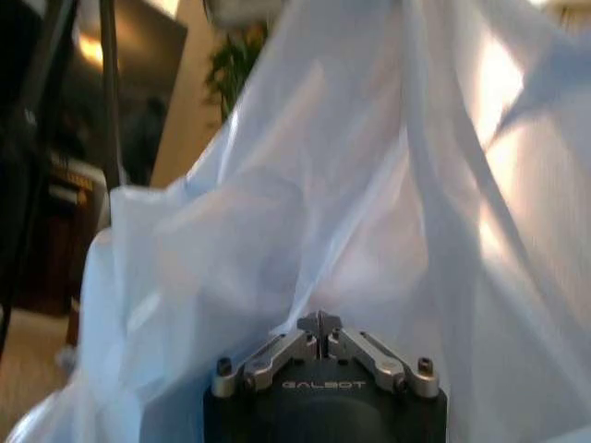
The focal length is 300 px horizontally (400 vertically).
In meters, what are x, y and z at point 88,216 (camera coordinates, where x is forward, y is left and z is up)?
(1.960, 1.380, 0.053)

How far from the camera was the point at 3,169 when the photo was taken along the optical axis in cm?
57.9

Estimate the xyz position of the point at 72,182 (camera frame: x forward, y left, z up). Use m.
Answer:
(1.881, 1.425, 0.212)

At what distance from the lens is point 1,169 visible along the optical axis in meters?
0.577

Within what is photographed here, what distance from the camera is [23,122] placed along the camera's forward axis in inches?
22.85

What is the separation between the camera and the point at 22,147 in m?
0.591

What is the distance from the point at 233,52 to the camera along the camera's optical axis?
78.81 inches

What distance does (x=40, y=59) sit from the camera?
22.88 inches

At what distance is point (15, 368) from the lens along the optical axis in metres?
1.170

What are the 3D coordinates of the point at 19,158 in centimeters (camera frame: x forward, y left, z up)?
(59.3, 55.3, 10.3)

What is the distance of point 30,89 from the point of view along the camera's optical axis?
57.7 cm

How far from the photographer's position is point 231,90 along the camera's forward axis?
6.540ft

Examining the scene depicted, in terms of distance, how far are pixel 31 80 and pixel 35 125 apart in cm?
6.5
